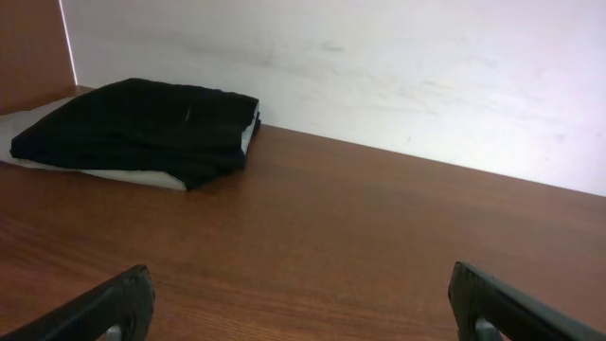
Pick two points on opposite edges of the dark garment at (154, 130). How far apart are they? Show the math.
True span ≈ 25.8 cm
Edges: (51, 113), (241, 146)
Apparent span = sqrt((241 - 51)^2 + (146 - 113)^2) = 193 px
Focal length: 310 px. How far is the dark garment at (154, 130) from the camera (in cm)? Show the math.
Distance = focal length * true span / apparent span = 310 * 25.8 / 193 = 41.4 cm
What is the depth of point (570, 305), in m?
0.339
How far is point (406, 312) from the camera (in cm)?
29.5
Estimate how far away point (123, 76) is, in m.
0.633
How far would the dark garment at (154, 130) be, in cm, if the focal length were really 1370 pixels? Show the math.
Distance = focal length * true span / apparent span = 1370 * 25.8 / 193 = 183.1 cm
